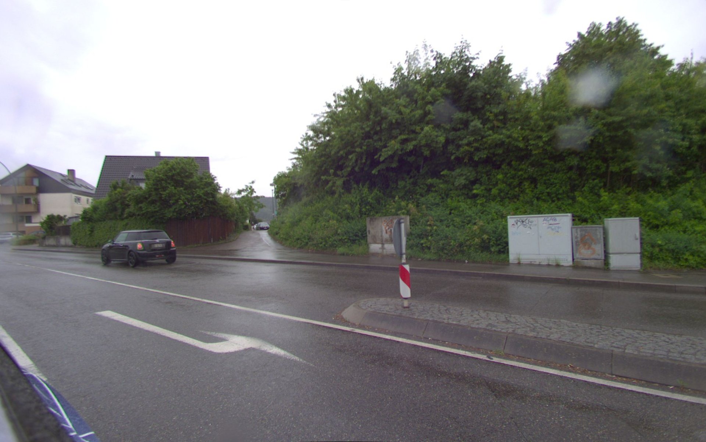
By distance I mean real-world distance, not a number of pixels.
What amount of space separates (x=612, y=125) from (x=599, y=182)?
1.99m

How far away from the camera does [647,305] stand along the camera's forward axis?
10281 mm

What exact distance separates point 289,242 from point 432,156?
8.78 m

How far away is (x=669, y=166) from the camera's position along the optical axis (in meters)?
12.7

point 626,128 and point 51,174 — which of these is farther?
point 51,174

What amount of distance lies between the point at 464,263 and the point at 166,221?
1805cm

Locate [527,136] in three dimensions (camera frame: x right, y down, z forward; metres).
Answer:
(7.04, -3.15, 14.35)

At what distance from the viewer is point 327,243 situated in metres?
17.1

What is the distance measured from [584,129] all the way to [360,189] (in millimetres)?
9174

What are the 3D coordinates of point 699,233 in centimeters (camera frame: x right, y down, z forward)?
(1018, 40, 1061)

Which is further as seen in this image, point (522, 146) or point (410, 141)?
point (410, 141)

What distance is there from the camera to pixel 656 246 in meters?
10.8

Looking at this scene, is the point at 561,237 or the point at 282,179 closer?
the point at 561,237

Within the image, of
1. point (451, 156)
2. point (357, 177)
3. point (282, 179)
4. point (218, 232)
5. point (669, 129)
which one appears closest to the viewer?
point (669, 129)

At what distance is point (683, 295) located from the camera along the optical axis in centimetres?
730

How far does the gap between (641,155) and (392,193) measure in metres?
9.75

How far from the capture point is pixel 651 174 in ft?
39.5

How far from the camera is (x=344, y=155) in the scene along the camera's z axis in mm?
17129

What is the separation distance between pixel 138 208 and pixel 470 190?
64.3 feet

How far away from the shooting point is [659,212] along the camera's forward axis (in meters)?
11.9

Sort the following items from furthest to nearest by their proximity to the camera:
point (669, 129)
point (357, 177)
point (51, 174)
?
point (51, 174) > point (357, 177) > point (669, 129)

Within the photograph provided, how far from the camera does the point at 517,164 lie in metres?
14.8

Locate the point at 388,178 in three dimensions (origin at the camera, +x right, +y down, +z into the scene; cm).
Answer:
(208, -206, 1862)
